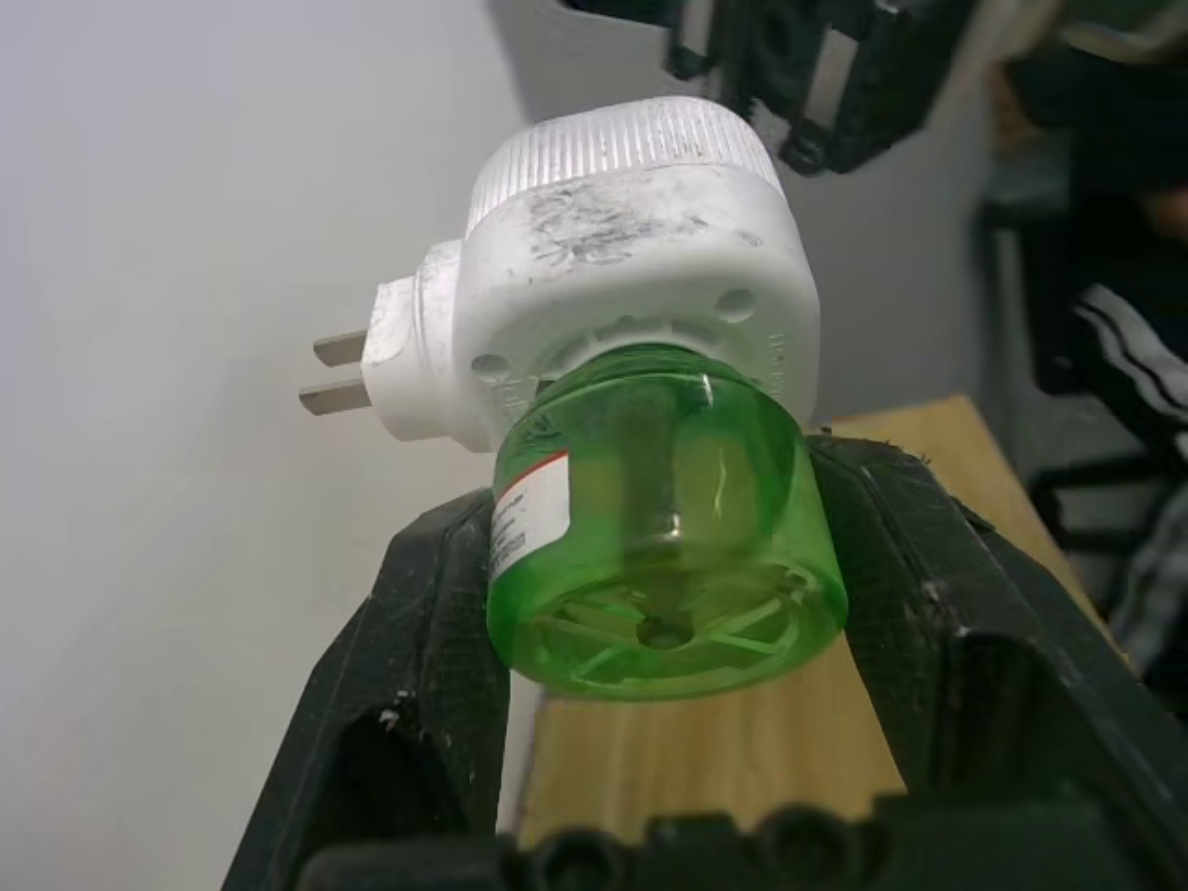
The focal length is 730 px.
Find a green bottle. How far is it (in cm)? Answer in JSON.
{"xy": [658, 529], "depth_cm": 6.9}
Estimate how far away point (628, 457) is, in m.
0.074
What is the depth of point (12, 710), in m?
0.180
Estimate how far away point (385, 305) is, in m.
0.111
